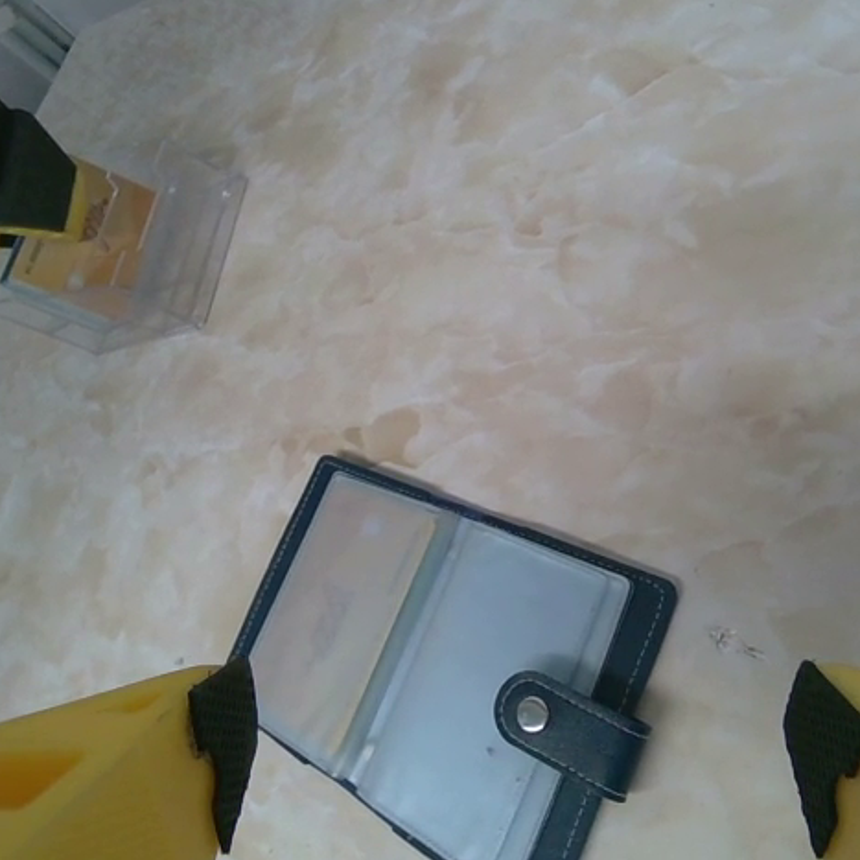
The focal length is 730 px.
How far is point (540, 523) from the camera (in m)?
0.252
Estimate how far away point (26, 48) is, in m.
0.717
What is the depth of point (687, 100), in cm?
29.6
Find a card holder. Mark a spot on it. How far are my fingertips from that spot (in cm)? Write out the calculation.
Where the fingertips would meet: pixel (518, 701), depth ~ 9.3 cm
Card holder: pixel (453, 660), depth ~ 23.6 cm
Forward = object depth - fingertip depth = 23.6 - 9.3 = 14.3 cm
Right of the fingertips ~ -2.0 cm
Down from the fingertips ~ 4.1 cm
Total distance = sqrt(forward**2 + right**2 + down**2) = sqrt(14.3**2 + (-2.0)**2 + 4.1**2) = 15.0 cm
